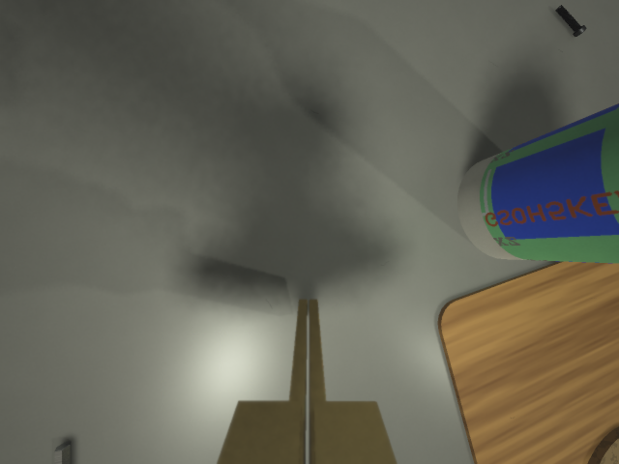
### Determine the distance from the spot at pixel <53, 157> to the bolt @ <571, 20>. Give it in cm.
33.9 cm

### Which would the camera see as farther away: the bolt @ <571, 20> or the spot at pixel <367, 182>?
The bolt @ <571, 20>

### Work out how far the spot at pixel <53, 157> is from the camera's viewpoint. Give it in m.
0.100 m

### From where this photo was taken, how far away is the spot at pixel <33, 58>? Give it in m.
0.102 m

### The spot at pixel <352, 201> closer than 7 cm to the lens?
No

